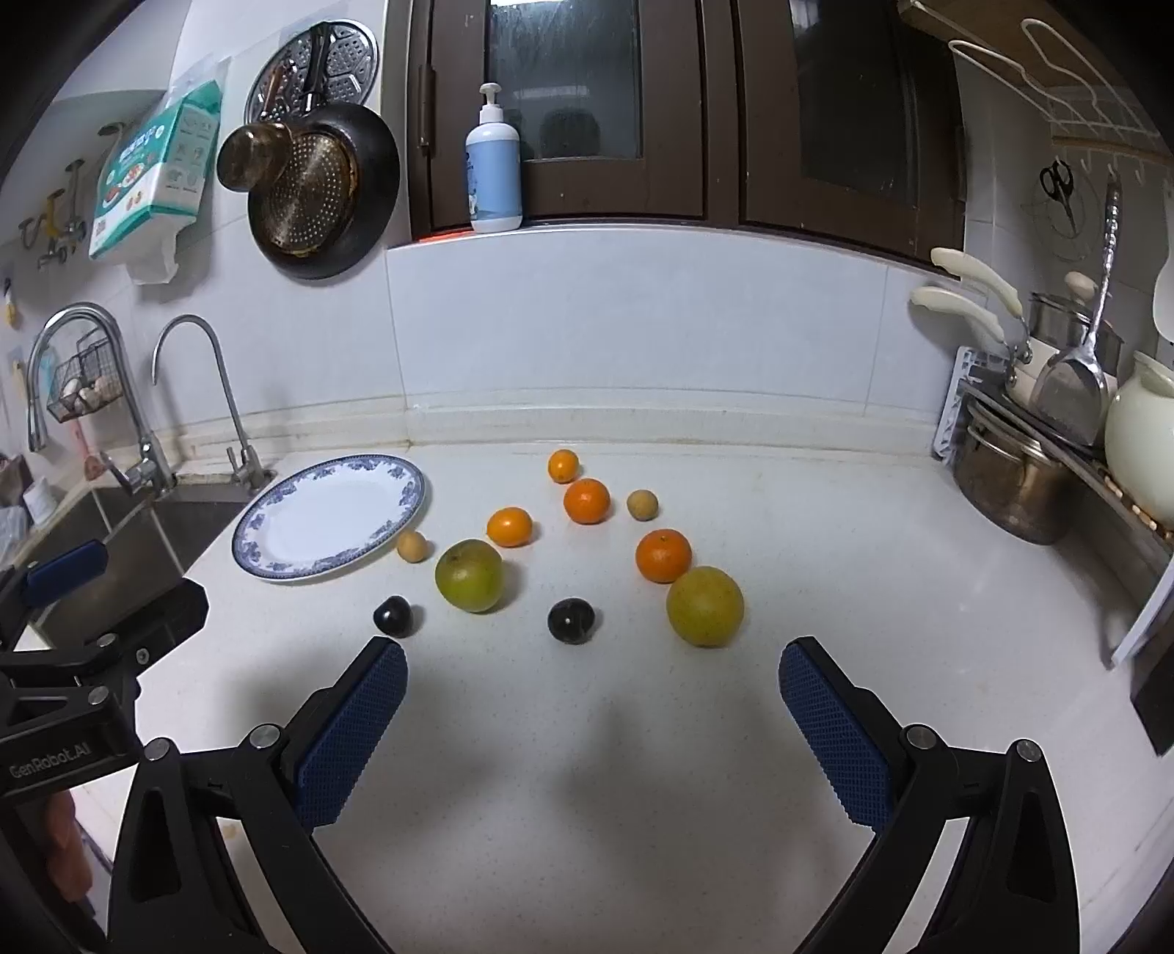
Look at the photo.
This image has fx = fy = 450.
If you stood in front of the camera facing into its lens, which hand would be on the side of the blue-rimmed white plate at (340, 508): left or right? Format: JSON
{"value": "right"}
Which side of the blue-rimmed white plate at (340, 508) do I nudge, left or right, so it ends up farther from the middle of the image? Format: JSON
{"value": "right"}
